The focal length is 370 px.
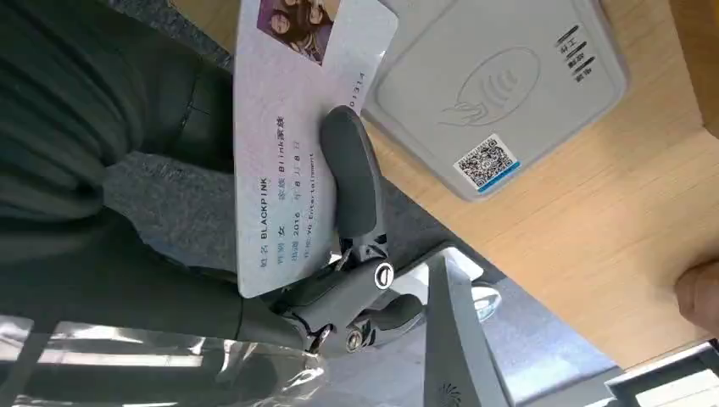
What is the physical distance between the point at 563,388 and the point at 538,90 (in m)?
3.36

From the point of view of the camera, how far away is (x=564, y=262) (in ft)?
0.92

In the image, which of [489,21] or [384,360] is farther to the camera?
[384,360]

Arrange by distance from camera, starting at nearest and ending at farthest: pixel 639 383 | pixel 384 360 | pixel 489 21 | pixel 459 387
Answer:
pixel 489 21 < pixel 459 387 < pixel 384 360 < pixel 639 383

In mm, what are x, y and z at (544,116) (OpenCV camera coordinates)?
(77, -37, 151)

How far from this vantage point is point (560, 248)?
0.880ft

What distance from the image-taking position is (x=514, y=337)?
80.97 inches

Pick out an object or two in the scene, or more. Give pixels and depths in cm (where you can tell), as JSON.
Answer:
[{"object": "sensor", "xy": [501, 80], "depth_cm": 13.8}, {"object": "card", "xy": [283, 144]}]

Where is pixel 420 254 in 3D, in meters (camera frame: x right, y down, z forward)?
(0.237, 0.190, 1.434)

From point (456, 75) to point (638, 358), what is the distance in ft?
1.64

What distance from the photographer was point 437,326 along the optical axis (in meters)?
1.27

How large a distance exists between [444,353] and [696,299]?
98.5cm

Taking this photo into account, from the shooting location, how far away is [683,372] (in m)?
2.53

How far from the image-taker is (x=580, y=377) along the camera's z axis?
2655mm

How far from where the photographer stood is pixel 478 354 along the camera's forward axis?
1.24 m

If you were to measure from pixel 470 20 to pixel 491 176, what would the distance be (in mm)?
72

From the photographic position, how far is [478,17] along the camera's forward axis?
12.2 centimetres

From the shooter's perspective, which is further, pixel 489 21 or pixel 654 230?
pixel 654 230
